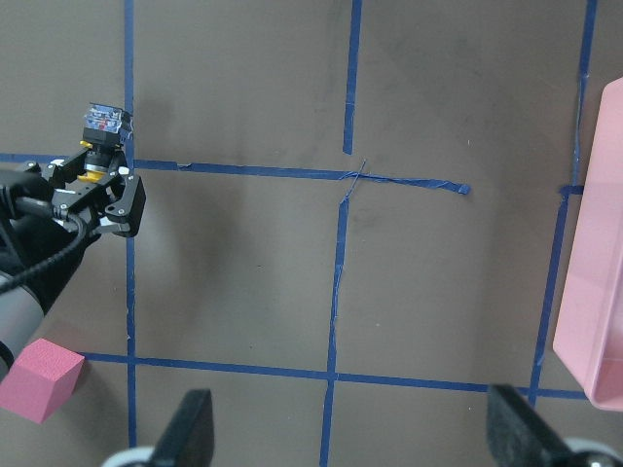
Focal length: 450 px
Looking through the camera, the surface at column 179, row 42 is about 480 millimetres away.
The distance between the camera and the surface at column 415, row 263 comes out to 507 millimetres.
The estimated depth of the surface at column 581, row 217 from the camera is 478 millimetres.
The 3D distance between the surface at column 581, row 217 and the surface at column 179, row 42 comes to 466 millimetres.
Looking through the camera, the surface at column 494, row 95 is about 471 millimetres away.
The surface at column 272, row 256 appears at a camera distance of 515 millimetres.
